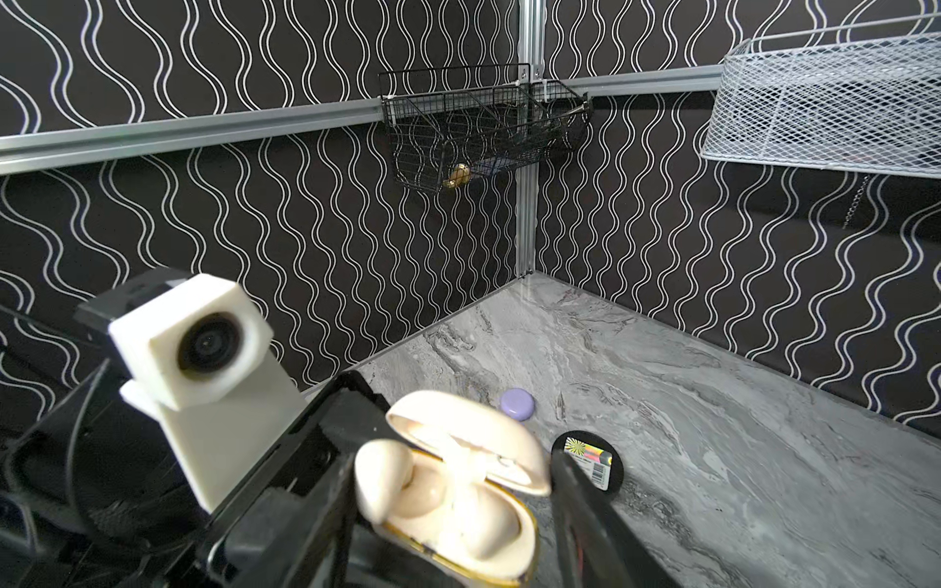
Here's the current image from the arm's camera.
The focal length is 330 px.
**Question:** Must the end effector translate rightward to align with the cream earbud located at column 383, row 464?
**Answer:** Nope.

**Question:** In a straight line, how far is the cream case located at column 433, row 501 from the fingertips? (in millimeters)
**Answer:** Approximately 10 millimeters.

